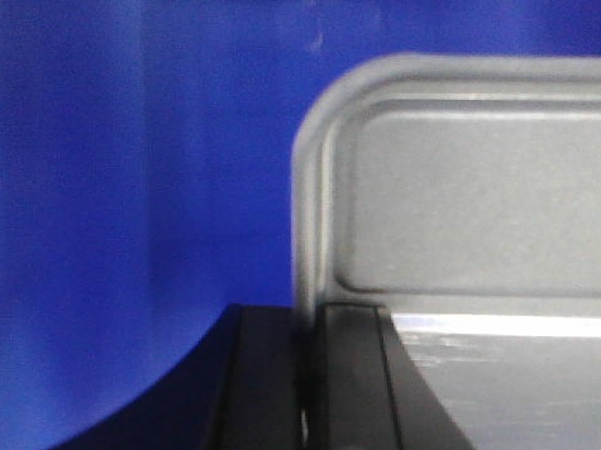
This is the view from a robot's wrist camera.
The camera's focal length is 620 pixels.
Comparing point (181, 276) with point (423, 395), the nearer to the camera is point (423, 395).
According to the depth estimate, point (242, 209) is 30.4 cm from the camera.
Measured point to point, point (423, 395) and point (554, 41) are 27.6 cm apart.
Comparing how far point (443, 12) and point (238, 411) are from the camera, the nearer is point (238, 411).
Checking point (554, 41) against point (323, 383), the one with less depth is point (323, 383).
